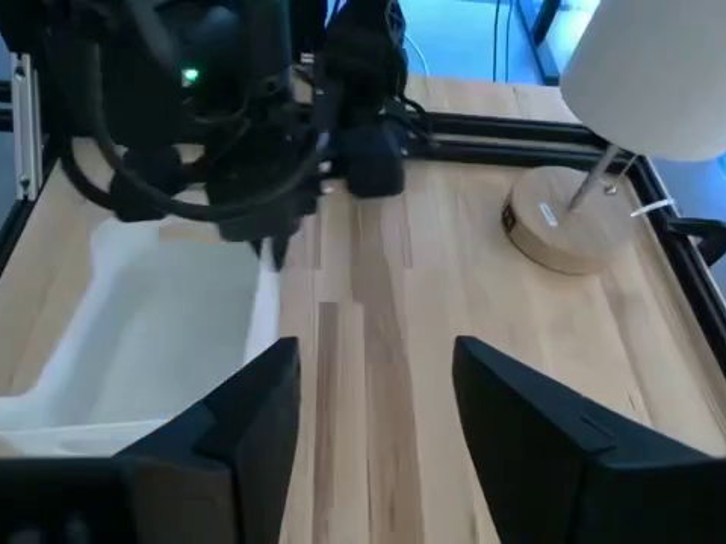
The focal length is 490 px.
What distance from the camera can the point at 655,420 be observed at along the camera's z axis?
47.2cm

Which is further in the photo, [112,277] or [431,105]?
[431,105]

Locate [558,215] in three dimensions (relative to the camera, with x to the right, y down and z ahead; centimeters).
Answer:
(22.1, -6.4, 56.9)

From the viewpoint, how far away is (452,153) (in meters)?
0.65

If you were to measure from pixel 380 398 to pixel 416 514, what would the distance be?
10.0cm

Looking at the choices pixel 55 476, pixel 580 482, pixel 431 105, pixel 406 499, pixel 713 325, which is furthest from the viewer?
pixel 431 105

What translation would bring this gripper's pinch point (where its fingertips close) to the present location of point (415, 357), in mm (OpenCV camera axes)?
(45, 63, 366)

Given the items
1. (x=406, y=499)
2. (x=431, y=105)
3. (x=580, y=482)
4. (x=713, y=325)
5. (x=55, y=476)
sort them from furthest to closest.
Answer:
(x=431, y=105), (x=713, y=325), (x=406, y=499), (x=580, y=482), (x=55, y=476)

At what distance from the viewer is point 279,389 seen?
0.253ft

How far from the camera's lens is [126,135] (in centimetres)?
21.9

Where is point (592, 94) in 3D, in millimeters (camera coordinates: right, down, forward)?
(193, -150, 424)

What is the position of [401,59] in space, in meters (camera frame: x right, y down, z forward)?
(0.041, -0.234, 0.542)

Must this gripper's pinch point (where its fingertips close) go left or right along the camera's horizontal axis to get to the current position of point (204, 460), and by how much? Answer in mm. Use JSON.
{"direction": "left", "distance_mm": 22}

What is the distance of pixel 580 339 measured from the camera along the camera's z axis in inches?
20.26

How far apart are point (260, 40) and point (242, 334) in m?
0.31

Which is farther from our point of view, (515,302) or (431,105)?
(431,105)

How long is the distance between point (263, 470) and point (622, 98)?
17.27 inches

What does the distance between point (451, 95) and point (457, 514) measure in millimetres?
566

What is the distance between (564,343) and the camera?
508mm

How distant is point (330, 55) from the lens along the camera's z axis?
1.678ft

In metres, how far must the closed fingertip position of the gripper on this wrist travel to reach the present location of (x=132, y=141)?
0.18

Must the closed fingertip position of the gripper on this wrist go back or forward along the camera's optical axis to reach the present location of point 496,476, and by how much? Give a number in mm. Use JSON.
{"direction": "back", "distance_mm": 23}

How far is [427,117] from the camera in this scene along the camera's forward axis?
666 mm

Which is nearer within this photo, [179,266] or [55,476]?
[55,476]

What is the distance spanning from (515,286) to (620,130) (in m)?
0.19

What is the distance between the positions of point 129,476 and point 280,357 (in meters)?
0.06

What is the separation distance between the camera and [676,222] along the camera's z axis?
60.0 cm
